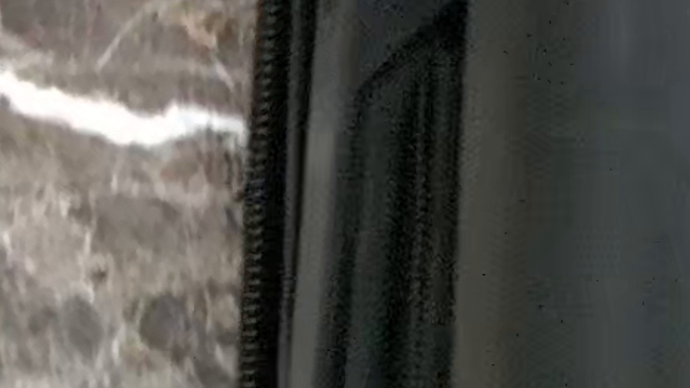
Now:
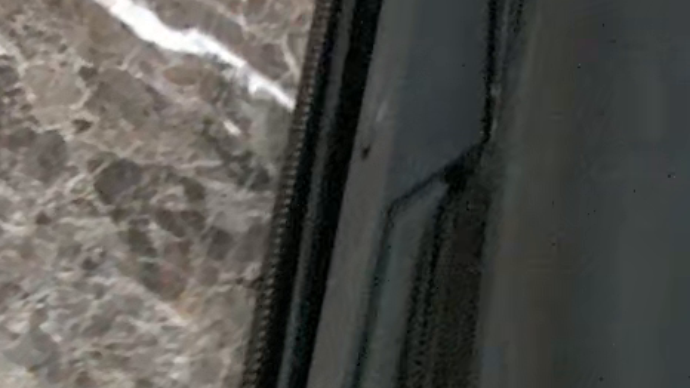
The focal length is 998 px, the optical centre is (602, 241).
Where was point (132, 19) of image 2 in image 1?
[100, 125]
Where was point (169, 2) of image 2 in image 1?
[132, 83]
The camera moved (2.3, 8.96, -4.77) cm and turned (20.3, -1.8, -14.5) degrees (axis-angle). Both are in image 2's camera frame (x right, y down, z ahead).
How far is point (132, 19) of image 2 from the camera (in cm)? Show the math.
Same point in image 1: (100, 125)
Lens distortion: small, but non-square pixels can throw off triangulation
Depth ~ 28.6 cm
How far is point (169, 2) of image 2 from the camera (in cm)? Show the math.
Same point in image 1: (132, 83)
Lens distortion: small, but non-square pixels can throw off triangulation
Depth ~ 29.2 cm
